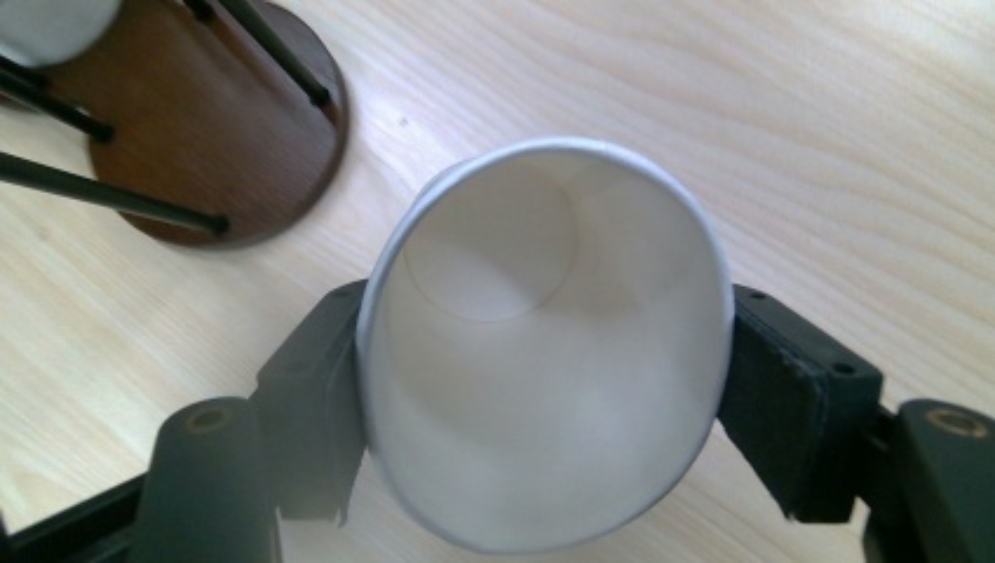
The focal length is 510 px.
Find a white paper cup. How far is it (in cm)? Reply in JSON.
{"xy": [543, 334], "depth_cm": 15.1}
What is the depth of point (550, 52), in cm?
20.8
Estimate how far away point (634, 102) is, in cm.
20.4
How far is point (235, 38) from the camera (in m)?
0.205
